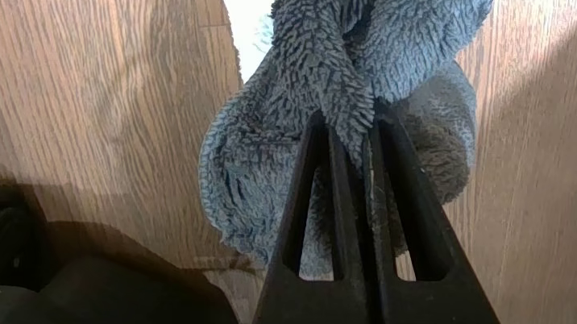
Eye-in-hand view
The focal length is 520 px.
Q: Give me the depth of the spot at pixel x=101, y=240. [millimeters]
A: I'd say 560 millimeters.
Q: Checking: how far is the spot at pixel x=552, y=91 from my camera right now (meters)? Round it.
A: Estimated at 0.47 meters.
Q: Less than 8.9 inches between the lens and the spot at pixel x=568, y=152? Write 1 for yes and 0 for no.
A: 0
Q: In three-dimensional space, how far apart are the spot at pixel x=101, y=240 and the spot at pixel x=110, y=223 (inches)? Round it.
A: Best guess: 1 inch.
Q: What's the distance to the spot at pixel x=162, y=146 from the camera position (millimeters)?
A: I'd estimate 502 millimeters.
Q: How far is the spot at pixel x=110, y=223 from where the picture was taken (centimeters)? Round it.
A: It's 55 centimeters away.
